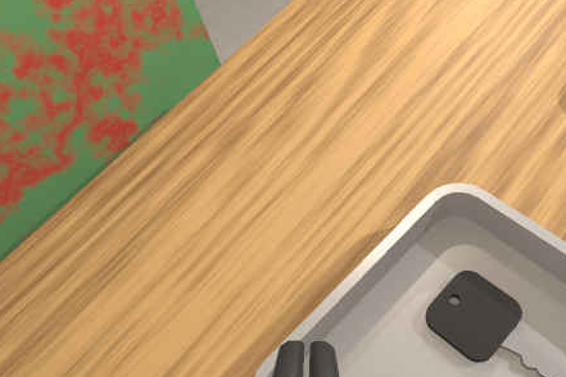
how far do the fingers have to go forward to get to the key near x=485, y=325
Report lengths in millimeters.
Estimated 79 millimeters.
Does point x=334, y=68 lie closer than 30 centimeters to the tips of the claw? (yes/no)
Yes
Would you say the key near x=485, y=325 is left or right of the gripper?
Easy: right.
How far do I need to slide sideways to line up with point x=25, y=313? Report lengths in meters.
Roughly 0.122 meters to the left for point x=25, y=313.
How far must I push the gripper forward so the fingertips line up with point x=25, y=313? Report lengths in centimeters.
Close to 10.9 centimeters.
